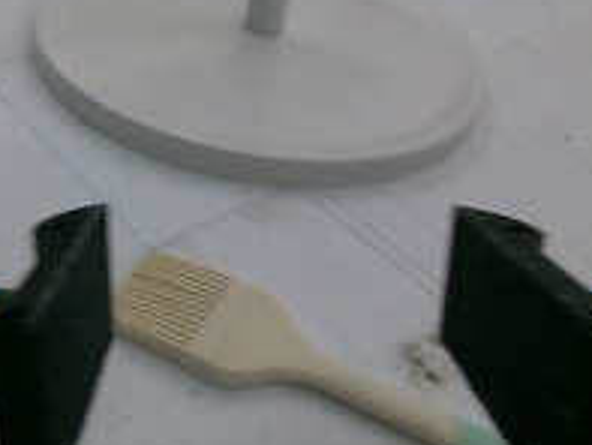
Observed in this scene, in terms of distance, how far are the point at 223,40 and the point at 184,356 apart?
0.561 ft

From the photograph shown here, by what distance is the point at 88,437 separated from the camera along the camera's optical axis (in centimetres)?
14.9

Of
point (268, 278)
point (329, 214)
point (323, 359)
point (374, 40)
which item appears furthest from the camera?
point (374, 40)

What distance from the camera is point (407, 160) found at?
0.829 ft

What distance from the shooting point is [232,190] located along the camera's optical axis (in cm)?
22.9

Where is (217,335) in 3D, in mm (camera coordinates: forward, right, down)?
(172, -21, 30)

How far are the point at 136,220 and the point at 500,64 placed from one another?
0.749 ft

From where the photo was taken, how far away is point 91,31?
0.276 metres

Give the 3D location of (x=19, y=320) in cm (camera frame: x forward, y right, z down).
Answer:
(6.9, -3.1, 1.1)

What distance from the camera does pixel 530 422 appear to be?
0.278 feet

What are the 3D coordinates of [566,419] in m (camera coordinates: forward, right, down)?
(0.078, 0.030, 0.022)

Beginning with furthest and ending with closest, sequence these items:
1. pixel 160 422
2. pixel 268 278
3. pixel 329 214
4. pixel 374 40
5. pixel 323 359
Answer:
pixel 374 40
pixel 329 214
pixel 268 278
pixel 323 359
pixel 160 422

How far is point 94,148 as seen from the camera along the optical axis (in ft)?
0.761

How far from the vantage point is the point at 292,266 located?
8.19 inches

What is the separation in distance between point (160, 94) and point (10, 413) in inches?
7.65

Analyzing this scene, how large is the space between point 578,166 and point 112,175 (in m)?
0.193

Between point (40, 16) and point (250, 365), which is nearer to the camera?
point (250, 365)

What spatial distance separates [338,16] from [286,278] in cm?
18.1

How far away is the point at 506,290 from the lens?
9.0 centimetres

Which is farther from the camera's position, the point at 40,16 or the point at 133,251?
the point at 40,16

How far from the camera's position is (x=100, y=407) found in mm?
156

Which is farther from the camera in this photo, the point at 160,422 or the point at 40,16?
the point at 40,16

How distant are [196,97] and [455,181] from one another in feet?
0.345
